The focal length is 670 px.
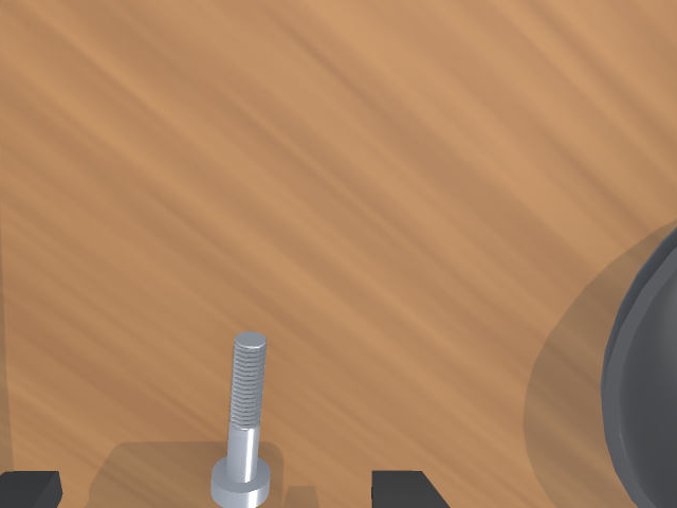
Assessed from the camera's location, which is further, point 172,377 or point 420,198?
point 172,377

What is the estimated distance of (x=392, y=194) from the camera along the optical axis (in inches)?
6.07

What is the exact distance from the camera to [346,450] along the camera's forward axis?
0.181 m

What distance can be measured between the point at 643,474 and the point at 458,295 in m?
0.058

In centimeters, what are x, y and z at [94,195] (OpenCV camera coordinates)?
(-5.7, -1.4, 15.8)

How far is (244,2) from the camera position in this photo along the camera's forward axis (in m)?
0.140

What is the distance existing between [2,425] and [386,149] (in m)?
0.127

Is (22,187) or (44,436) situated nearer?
(22,187)

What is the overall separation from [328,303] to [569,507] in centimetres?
9.1

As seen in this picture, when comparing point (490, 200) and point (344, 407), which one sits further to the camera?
point (344, 407)

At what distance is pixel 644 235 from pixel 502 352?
0.044m

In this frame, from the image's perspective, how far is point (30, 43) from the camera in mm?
146

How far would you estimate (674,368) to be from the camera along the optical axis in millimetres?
163

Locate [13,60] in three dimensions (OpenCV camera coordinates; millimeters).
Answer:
(-70, -42, 147)

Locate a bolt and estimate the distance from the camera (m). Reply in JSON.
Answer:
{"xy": [241, 465], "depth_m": 0.170}

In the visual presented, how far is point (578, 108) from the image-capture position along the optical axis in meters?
0.145

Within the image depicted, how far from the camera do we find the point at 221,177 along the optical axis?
155 mm

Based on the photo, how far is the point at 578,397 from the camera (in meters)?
0.172
